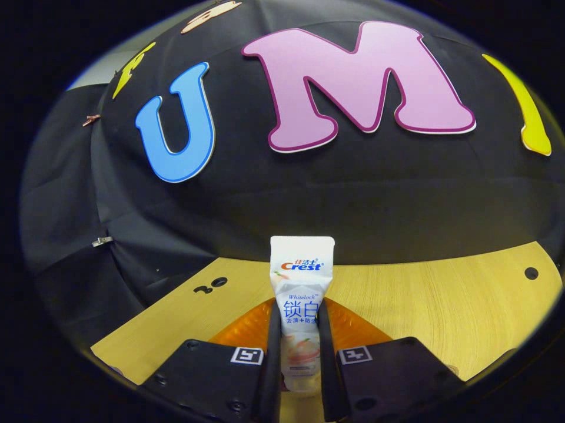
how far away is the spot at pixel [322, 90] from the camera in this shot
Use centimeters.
24.0 cm

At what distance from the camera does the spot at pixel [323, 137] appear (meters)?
0.285 m

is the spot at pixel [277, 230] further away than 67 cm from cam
no

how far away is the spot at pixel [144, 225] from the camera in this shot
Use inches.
23.0 in

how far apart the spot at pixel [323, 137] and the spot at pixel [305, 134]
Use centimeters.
3.2 cm

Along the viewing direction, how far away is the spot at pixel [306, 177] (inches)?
13.3 in

